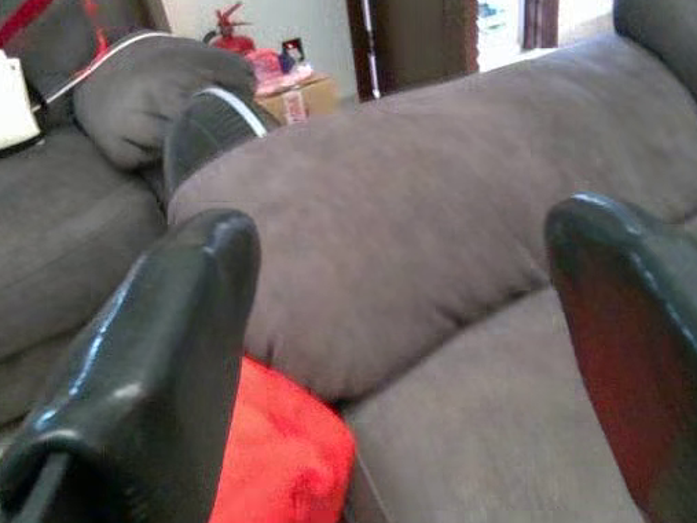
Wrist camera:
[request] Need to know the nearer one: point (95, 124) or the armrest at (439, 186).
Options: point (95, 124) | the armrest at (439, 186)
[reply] the armrest at (439, 186)
